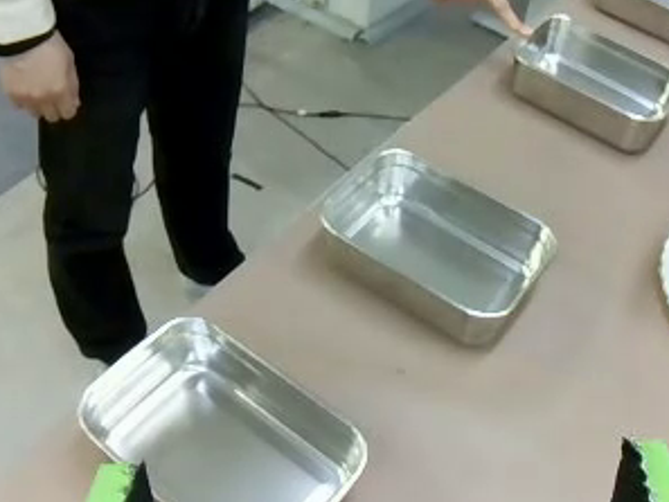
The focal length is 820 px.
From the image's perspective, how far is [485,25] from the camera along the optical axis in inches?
100.76

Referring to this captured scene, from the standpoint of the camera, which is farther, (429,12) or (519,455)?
(429,12)

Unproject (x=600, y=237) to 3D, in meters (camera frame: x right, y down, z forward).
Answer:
(0.256, -0.013, 0.760)

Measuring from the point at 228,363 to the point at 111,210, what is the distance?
695mm

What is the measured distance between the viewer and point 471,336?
0.647 m

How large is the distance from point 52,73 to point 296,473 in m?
0.497

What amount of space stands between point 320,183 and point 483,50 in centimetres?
80.4

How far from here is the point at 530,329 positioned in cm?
68.3

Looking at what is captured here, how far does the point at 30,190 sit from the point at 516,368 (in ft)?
5.329

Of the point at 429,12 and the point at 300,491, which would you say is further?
the point at 429,12

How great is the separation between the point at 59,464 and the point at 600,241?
0.524 m

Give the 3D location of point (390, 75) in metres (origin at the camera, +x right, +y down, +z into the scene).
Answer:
(0.166, -0.516, 2.361)

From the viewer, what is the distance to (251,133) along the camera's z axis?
215.0 centimetres

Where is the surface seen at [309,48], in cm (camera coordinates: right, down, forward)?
(-7.4, -61.5, 242.6)

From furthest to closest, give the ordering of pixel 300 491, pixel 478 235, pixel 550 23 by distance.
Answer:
pixel 550 23 → pixel 478 235 → pixel 300 491

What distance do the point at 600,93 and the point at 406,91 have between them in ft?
4.707

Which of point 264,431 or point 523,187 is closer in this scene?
point 264,431

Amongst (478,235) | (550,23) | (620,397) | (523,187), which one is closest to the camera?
(620,397)

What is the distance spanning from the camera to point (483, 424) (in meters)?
0.618

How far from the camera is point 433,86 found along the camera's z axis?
2.343m

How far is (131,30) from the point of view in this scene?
981 millimetres

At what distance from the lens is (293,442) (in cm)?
58.4

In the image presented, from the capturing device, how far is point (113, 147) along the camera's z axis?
111.4cm
